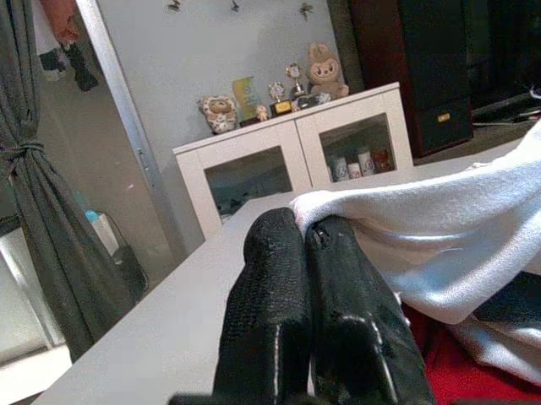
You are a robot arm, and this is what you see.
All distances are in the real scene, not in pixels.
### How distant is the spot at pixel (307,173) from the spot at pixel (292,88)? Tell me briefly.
Close to 48.8 centimetres.

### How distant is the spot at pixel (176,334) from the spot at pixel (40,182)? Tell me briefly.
Close to 101.1 centimetres.

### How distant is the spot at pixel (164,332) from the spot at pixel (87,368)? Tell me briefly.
Close to 8.2 centimetres.

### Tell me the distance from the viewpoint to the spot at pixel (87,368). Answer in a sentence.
The depth is 35.4 centimetres.

